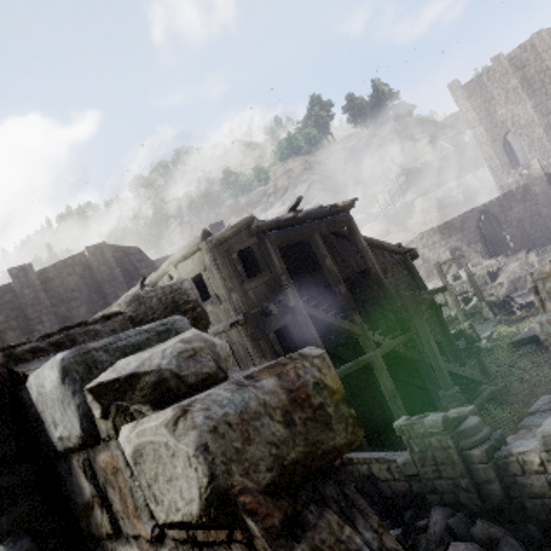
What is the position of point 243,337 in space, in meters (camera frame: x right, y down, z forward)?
(-1.07, 1.94, 17.23)

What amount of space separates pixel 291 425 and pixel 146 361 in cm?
69

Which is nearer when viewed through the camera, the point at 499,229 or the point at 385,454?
the point at 385,454

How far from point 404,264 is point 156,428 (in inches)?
996

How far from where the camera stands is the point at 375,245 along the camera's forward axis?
1005 inches

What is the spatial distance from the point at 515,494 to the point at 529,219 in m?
37.2

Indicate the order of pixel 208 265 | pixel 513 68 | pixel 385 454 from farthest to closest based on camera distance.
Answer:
pixel 513 68, pixel 208 265, pixel 385 454

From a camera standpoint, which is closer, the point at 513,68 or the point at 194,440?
the point at 194,440

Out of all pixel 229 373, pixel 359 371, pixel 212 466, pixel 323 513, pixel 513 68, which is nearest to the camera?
pixel 212 466

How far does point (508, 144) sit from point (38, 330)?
54915mm

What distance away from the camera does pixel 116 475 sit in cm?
249

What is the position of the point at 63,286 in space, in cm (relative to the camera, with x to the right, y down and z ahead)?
(-1184, 67, 2985)

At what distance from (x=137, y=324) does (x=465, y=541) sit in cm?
1015

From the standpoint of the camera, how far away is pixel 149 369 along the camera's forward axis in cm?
231

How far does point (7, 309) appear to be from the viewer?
28277 mm

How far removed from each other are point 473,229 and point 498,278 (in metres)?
5.40

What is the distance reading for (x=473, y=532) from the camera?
11.4 meters

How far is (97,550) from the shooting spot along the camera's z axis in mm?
2937

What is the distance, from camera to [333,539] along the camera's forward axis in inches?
78.6

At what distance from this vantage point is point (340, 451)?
221 centimetres

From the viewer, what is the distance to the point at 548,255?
40806 mm

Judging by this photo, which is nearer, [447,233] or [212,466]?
[212,466]

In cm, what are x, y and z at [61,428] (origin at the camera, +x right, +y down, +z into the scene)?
(-110, 79, 275)
